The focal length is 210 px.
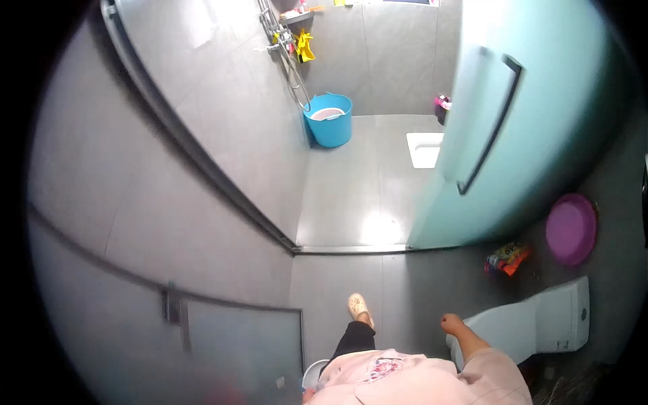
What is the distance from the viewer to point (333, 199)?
1492 millimetres

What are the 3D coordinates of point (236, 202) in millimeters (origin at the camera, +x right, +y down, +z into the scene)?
(-427, 4, 738)

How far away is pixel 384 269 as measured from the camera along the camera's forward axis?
4.080 feet

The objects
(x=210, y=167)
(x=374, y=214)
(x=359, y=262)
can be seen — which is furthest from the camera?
(x=374, y=214)

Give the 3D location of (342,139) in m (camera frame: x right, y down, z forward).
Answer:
(-0.024, -0.536, 1.758)

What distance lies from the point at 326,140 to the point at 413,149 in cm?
76.0

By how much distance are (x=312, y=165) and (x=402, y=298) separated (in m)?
1.215

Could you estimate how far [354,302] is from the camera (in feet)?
3.577

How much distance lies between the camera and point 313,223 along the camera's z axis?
1.429 m

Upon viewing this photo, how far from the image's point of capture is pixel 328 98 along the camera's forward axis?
162.0 cm

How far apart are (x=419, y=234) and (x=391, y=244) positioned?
0.327 m

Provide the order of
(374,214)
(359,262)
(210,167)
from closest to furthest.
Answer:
(210,167) → (359,262) → (374,214)

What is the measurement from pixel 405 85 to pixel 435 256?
151.5 centimetres

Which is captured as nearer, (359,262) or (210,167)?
(210,167)

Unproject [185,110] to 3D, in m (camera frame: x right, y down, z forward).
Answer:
(-0.506, -0.288, 0.464)

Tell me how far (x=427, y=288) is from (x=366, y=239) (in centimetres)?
51.5

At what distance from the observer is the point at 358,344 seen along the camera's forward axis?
639mm

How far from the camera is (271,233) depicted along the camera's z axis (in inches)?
40.46

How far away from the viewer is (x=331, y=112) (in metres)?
1.602

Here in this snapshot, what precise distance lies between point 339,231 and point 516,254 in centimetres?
115.8

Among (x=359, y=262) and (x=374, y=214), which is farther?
(x=374, y=214)

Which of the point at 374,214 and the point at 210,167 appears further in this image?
the point at 374,214

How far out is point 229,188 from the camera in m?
0.696
